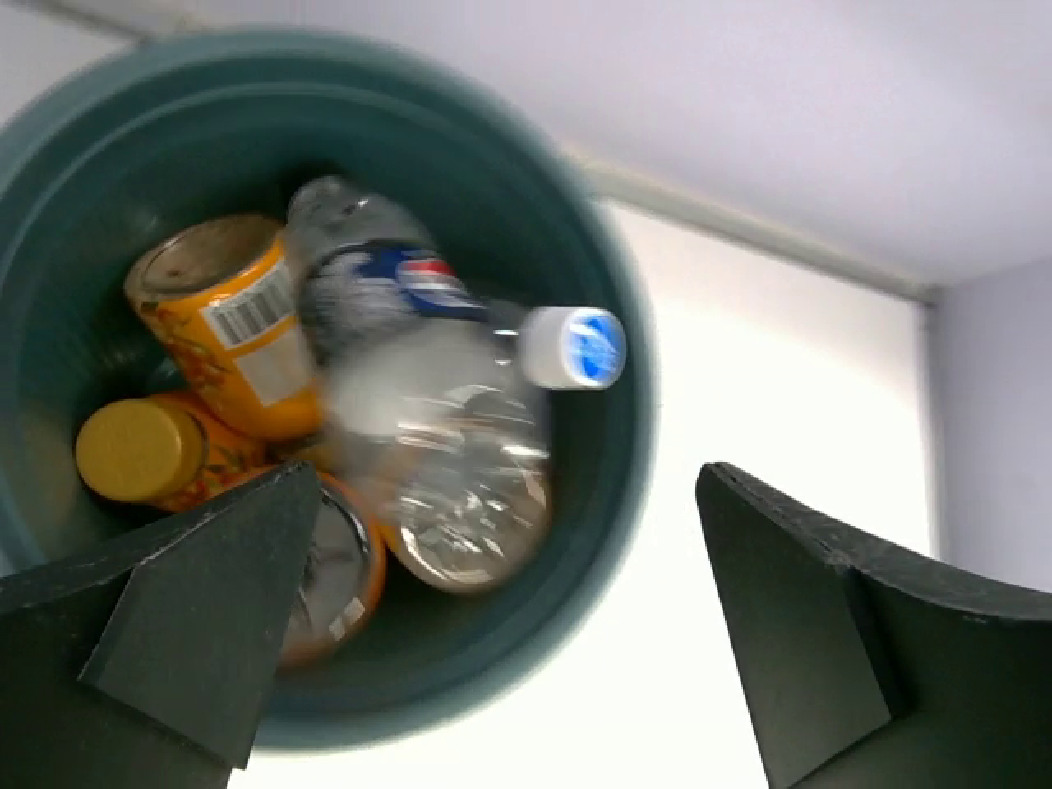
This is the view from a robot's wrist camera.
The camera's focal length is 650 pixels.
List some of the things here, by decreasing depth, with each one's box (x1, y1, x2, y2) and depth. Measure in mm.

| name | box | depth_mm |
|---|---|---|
| clear plastic bottle | [324, 302, 625, 593] | 243 |
| clear plastic bottle | [286, 176, 485, 368] | 241 |
| orange bottle | [76, 391, 265, 513] | 232 |
| orange can | [125, 214, 322, 441] | 224 |
| orange can | [279, 473, 386, 669] | 211 |
| green plastic bin | [0, 30, 653, 748] | 192 |

